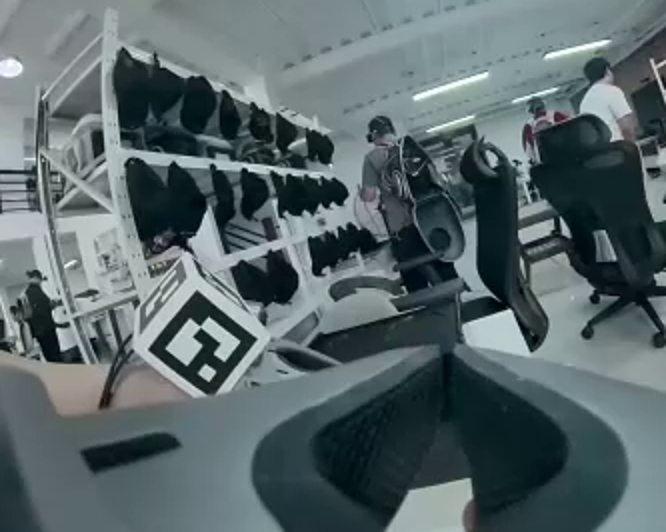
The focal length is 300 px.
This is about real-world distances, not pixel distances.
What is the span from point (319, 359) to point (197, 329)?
0.142m

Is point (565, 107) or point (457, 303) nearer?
point (457, 303)

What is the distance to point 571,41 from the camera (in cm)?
260.7

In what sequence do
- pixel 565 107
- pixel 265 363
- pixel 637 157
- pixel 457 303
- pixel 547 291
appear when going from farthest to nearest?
pixel 565 107 → pixel 547 291 → pixel 637 157 → pixel 457 303 → pixel 265 363

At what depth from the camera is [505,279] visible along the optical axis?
85.4 cm

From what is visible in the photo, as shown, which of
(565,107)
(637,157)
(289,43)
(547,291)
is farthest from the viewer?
(565,107)

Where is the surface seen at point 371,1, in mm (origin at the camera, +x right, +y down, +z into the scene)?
(151, -2279, 2037)

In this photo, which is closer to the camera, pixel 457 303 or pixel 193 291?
pixel 193 291

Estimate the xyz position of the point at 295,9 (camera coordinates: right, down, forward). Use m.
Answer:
(-0.483, -2.045, 2.036)

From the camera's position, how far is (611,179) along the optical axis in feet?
2.507

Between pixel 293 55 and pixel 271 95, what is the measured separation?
47.7cm

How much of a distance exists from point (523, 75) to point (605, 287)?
414.9cm

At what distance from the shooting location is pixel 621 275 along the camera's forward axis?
0.891m

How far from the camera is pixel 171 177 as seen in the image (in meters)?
1.055

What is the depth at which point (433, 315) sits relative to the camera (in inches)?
16.80

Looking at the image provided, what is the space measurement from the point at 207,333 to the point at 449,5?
3.413 metres

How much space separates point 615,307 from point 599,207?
2.054 ft

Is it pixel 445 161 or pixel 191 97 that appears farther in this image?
pixel 445 161

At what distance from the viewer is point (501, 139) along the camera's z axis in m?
4.014

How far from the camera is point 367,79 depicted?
3.536 m

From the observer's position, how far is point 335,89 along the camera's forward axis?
3.654 metres

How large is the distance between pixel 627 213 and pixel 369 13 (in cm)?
273.7

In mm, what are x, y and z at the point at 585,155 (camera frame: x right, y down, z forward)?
(915, -390, 794)
